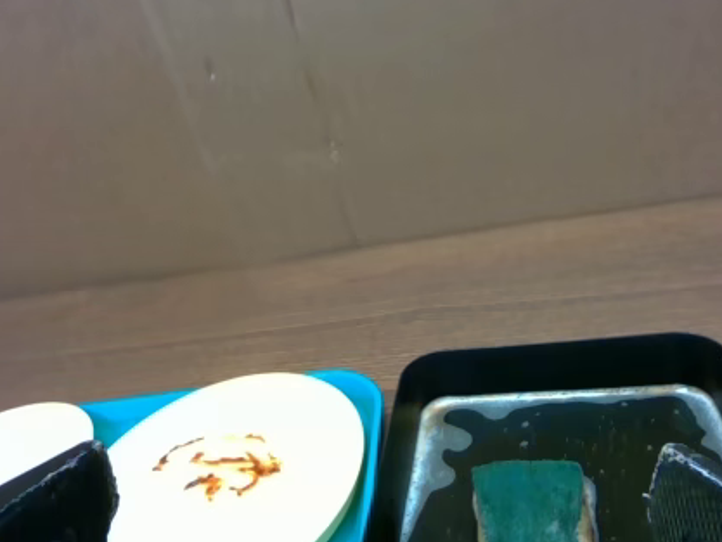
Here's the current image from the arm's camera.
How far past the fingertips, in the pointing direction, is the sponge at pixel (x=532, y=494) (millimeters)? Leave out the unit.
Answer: 127
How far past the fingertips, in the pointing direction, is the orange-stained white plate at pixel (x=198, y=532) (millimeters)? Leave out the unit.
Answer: 158
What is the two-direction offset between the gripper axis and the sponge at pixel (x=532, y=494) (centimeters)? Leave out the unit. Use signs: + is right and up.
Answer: (7.2, -13.8)
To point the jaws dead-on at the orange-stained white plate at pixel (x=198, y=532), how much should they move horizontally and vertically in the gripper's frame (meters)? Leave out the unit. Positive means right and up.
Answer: (-0.106, -0.202)
